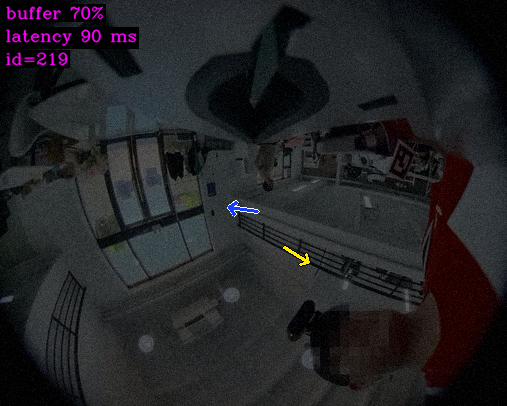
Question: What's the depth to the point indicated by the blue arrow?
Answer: approx. 4.32 metres

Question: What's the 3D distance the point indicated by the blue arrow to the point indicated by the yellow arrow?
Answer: approx. 3.11 metres

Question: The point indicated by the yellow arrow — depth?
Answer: approx. 2.85 metres

